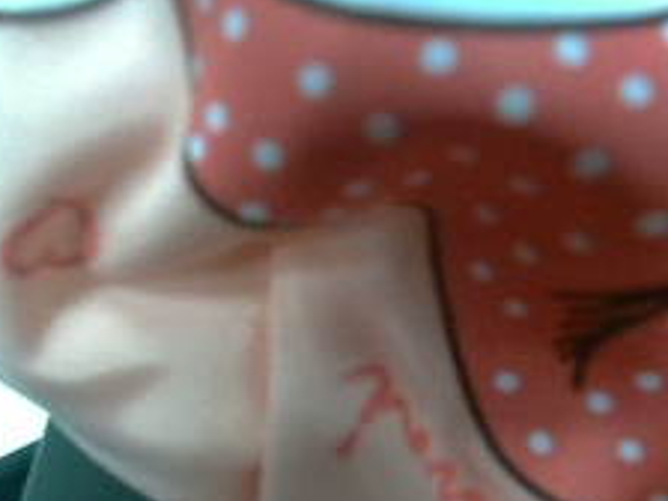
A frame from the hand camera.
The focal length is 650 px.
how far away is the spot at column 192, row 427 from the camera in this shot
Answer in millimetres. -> 60 mm.
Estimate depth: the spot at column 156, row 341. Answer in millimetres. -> 59 mm.
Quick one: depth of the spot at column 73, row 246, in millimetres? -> 59 mm.
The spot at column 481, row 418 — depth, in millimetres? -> 57 mm.
